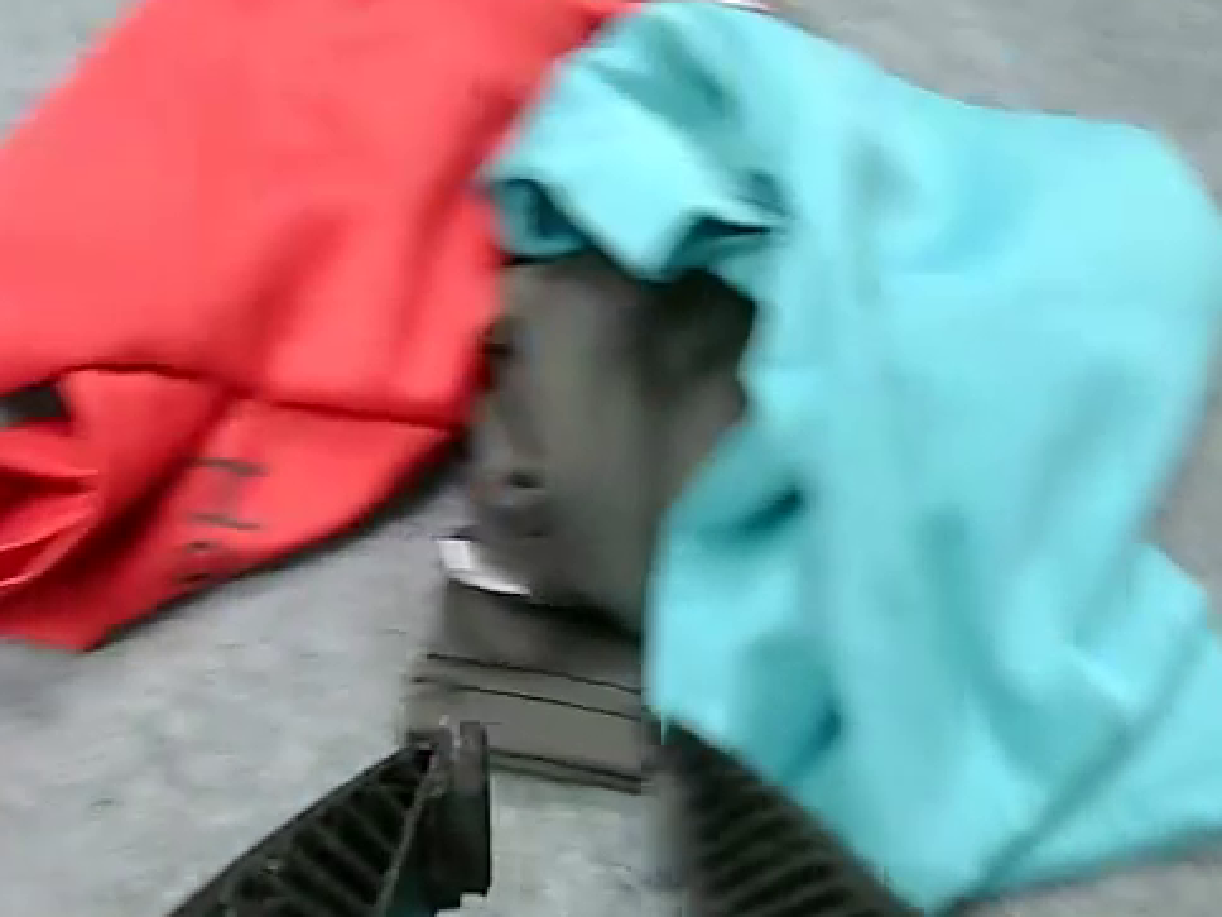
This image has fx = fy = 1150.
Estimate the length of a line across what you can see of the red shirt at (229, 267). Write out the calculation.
Actual size: about 12.6 cm
Opposite edges: (65, 84), (412, 472)
Apparent size = sqrt((412 - 65)^2 + (472 - 84)^2) = 521 px
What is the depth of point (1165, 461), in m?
0.255
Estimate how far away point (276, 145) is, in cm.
26.1
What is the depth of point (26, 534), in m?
0.236
